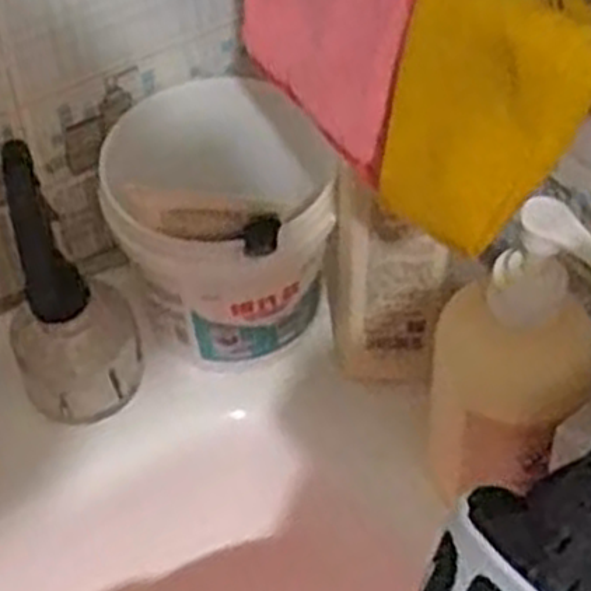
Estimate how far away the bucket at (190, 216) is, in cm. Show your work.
Edge pixels: (219, 75), (219, 366)
Physical size ≈ 15.8 cm
Apparent size = 366 − 75 = 291 px
Focal length ≈ 1060 px
Distance from the camera = focal length × physical size ÷ apparent size = 1060 × 15.8 ÷ 291 = 57.6 cm
